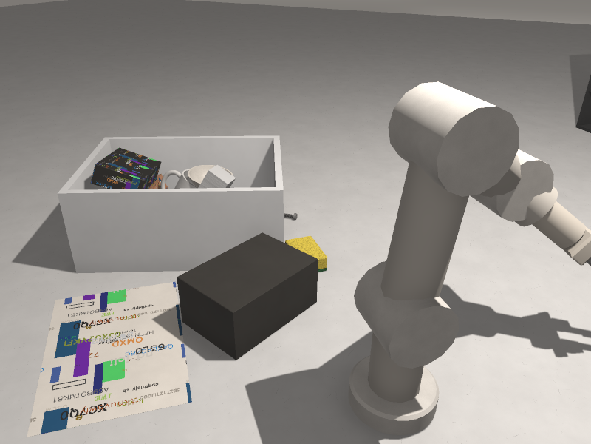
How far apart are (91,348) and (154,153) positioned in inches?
20.27

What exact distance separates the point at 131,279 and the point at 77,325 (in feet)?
0.472

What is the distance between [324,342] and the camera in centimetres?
80.5

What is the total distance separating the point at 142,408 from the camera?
0.688 m

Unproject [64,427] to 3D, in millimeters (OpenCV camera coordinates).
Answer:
(-303, 269, 659)

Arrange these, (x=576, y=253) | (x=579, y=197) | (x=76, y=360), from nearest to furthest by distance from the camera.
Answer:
(x=576, y=253), (x=76, y=360), (x=579, y=197)

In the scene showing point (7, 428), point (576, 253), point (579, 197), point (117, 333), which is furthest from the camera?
point (579, 197)

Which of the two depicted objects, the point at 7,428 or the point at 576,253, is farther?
the point at 576,253

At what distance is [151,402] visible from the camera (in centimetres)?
69.6

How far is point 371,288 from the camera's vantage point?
626mm

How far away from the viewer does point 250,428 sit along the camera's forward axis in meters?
0.660

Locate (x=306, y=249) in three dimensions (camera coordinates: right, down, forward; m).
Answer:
(0.023, 0.055, 0.992)

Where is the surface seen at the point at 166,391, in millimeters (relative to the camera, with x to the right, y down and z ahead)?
(-183, 241, 714)

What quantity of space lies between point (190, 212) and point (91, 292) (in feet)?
0.765

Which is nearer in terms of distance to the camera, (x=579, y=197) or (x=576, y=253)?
(x=576, y=253)

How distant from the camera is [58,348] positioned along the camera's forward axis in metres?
0.787

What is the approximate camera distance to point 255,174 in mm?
1199

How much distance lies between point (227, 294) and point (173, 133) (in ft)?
3.495

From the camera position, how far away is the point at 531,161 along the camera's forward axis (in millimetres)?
664

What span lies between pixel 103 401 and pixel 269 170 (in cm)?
65.4

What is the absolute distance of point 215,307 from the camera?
75.3 cm

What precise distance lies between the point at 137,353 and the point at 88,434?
0.492ft

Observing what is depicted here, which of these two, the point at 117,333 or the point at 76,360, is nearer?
the point at 76,360
